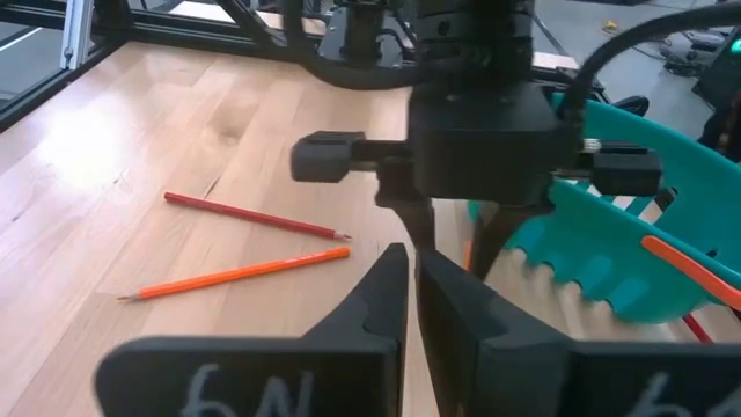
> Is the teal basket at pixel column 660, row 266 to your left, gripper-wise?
no
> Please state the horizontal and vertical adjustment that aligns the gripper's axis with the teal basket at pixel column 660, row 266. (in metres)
It's 0.187 metres right and 0.072 metres down in the gripper's frame.
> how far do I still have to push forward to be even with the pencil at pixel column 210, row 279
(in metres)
0.153 metres.
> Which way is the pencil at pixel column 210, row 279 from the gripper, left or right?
The answer is left.
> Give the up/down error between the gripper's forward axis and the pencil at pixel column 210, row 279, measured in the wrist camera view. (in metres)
Go 0.096 metres down.
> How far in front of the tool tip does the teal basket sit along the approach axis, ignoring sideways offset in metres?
Close to 0.129 metres.
